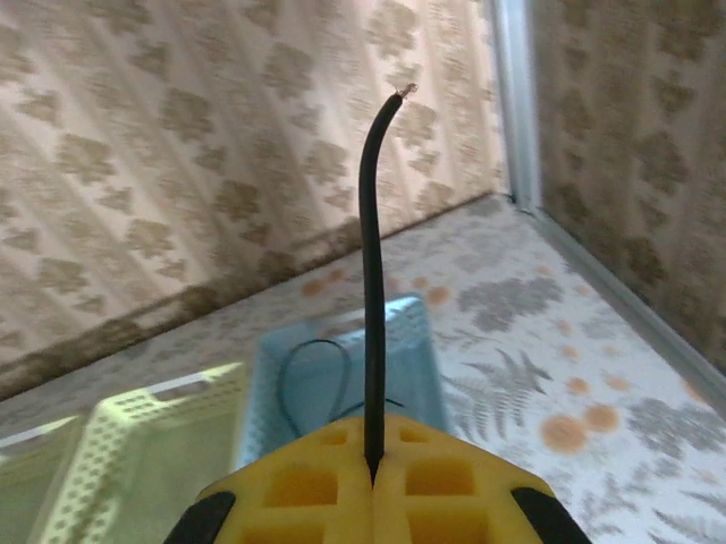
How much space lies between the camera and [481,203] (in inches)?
28.35

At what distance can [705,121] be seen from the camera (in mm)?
365

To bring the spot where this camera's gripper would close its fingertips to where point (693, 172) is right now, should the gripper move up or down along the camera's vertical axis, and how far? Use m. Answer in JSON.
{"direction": "up", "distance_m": 0.126}

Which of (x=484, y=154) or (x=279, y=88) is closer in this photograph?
(x=279, y=88)

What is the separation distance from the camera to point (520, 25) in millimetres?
550

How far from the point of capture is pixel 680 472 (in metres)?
0.381

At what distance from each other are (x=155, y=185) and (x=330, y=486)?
0.618m

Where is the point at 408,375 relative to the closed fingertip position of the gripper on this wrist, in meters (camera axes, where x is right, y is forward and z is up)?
(0.050, 0.436, -0.089)

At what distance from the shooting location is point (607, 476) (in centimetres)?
39.5

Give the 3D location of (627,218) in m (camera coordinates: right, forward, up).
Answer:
(0.309, 0.519, 0.063)

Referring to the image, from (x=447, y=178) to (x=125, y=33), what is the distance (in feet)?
1.544

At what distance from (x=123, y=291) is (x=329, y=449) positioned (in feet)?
2.339

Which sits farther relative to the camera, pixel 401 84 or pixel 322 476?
pixel 401 84

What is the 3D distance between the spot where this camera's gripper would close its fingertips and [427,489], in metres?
0.023

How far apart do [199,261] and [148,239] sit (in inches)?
3.12

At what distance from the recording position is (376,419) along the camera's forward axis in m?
0.076

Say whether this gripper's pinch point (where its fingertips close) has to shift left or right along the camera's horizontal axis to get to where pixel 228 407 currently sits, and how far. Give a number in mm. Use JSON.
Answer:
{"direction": "left", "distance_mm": 177}

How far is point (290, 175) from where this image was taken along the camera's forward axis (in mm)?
639

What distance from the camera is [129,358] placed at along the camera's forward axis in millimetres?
711

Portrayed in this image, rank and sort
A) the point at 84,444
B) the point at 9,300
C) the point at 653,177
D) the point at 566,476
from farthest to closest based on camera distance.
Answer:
1. the point at 9,300
2. the point at 84,444
3. the point at 653,177
4. the point at 566,476

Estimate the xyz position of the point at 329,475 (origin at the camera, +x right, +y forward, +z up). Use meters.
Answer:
(-0.006, 0.071, -0.033)

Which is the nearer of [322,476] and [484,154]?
[322,476]

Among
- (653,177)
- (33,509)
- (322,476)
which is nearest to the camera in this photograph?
(322,476)

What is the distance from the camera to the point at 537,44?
55.3 cm

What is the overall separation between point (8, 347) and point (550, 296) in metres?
0.813

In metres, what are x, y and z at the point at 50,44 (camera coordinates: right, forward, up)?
(-0.345, 0.479, 0.248)

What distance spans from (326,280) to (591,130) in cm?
41.8
